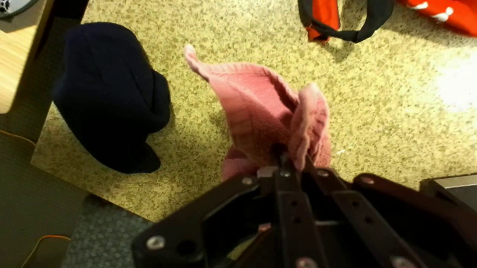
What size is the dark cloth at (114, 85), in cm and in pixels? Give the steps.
Actual span ≈ 18.8 cm
Edge pixels: (100, 161), (126, 28)
Span in pixels = √((126 - 100)² + (161 - 28)²) = 136 px
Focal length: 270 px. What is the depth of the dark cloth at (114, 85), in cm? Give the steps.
Depth = focal length × actual span / span in pixels = 270 × 18.8 / 136 = 37.3 cm
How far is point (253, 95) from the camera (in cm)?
15.8
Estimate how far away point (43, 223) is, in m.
1.569
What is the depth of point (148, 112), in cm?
35.7
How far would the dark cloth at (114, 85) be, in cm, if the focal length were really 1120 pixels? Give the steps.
Depth = focal length × actual span / span in pixels = 1120 × 18.8 / 136 = 154.8 cm
